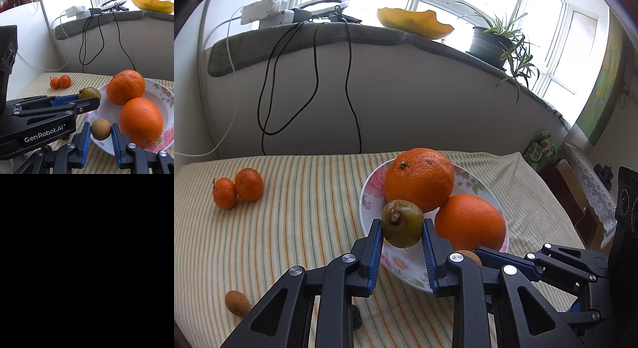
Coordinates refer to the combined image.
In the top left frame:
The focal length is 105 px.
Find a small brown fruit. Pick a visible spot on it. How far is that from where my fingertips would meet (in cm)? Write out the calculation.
Where the fingertips would meet: at (100, 128), depth ~ 12.9 cm
Small brown fruit: at (101, 129), depth ~ 11.2 cm
Forward = object depth - fingertip depth = 11.2 - 12.9 = -1.7 cm
Right of the fingertips ~ 0.0 cm
Down from the fingertips ~ -0.3 cm
Total distance = sqrt(forward**2 + right**2 + down**2) = sqrt((-1.7)**2 + 0.0**2 + (-0.3)**2) = 1.7 cm
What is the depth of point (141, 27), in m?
0.281
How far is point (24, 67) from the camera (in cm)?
36.6
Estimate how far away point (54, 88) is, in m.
0.327
